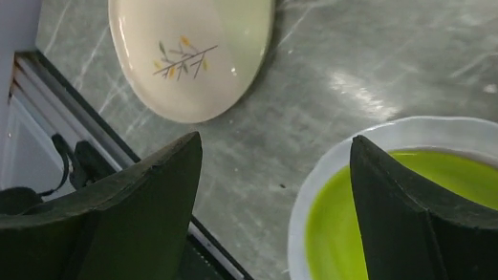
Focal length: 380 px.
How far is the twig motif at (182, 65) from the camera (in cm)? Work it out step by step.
Real span ~ 4.0 cm
Edge pixels: (178, 80), (189, 41)
Span in pixels = sqrt((189 - 178)**2 + (80 - 41)**2) = 41 px
Depth = focal length * real span / span in pixels = 380 * 4.0 / 41 = 37.1 cm
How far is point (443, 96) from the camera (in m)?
0.239
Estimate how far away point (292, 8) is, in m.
0.292
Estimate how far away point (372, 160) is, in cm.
11.4
